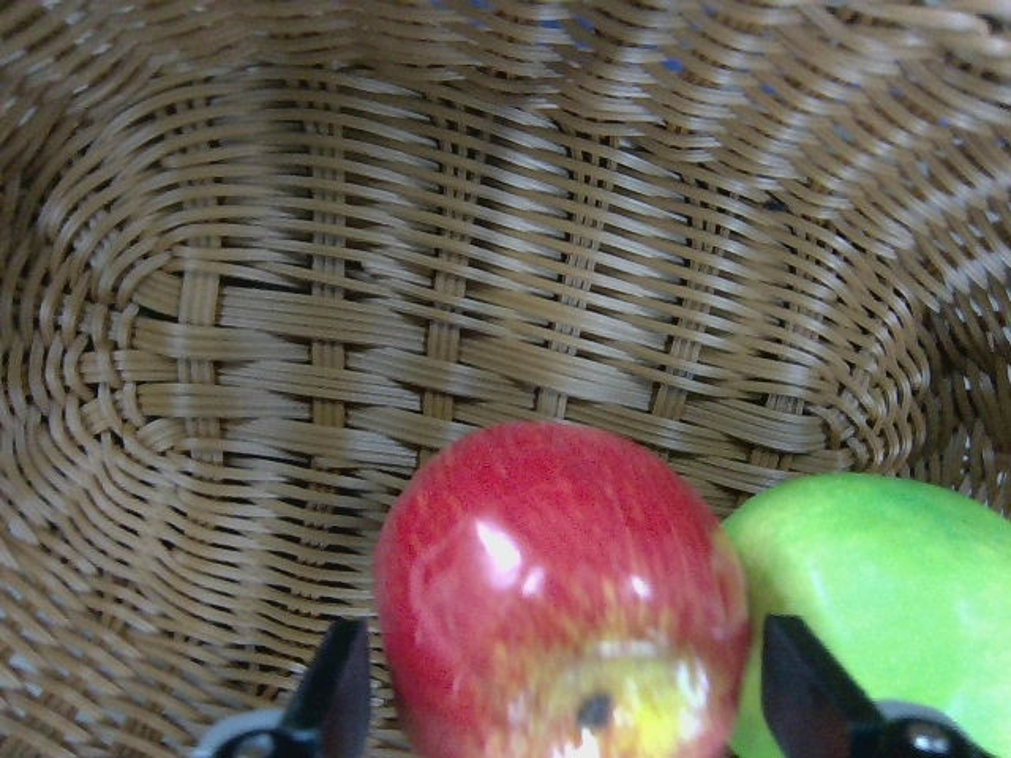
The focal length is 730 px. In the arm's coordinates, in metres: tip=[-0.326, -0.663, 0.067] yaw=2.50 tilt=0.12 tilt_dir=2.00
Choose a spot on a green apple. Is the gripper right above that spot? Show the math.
Green apple: at (893, 567)
Going straight down, the gripper lands at: (532, 554)
Error right in the image ≈ 0.068 m
Error up in the image ≈ 0.019 m
Image right, in the arm's axes = (cos(yaw), sin(yaw)) = (cos(2.50), sin(2.50)) = (-0.801, 0.598)
Image up, in the arm's axes = (-sin(yaw), cos(yaw)) = (-0.598, -0.801)
Move = error right · image right + error up · image up = 0.068 · (-0.801, 0.598) + 0.019 · (-0.598, -0.801) = (-0.066, 0.025) m
New position = tip + move = (-0.326, -0.663) + (-0.066, 0.025) = (-0.392, -0.638) m
Distance to move = √((-0.066)² + 0.025²) = 0.071 m
Lined up (within 0.02 m)? 0.071 ≥ 0.02, so no
